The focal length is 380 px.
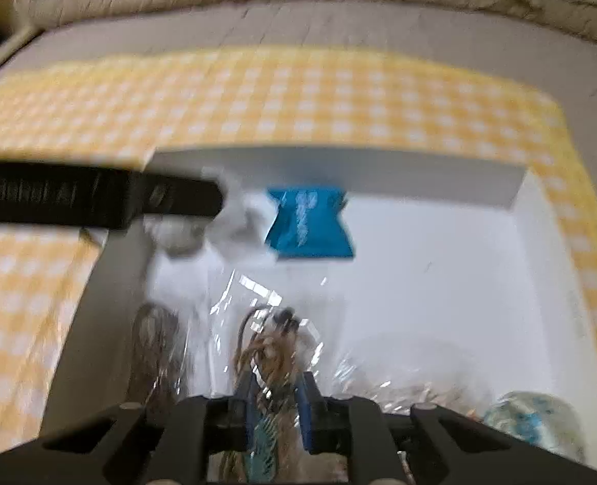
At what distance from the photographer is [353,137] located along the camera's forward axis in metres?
0.37

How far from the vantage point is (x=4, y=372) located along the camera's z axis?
0.23m

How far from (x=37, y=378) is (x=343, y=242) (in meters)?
0.26

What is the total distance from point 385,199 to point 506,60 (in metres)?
0.42

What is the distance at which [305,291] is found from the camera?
0.866ft

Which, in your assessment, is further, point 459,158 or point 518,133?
point 518,133

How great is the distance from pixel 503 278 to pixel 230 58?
0.46 metres

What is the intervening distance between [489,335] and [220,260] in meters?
0.20

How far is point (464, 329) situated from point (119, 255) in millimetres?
246

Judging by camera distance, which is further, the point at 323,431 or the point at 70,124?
the point at 70,124

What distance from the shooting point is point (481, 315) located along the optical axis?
0.25 m

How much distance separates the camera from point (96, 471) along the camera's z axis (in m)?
0.05

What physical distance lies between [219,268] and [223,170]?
86 mm

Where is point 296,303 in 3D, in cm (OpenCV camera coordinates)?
(-0.1, 4.2, 25.8)

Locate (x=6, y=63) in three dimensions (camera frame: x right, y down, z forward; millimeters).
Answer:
(-674, -452, 636)

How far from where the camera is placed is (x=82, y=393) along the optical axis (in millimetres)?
195

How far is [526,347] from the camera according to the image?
0.750 ft

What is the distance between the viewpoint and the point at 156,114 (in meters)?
0.43

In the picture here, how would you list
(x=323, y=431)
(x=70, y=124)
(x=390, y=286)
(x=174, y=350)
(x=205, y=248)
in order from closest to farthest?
(x=323, y=431) → (x=174, y=350) → (x=390, y=286) → (x=205, y=248) → (x=70, y=124)

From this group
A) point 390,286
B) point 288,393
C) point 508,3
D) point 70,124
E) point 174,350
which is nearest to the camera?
point 288,393

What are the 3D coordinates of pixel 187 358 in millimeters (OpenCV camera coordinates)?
(-73, 75, 236)

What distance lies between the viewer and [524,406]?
0.16 metres
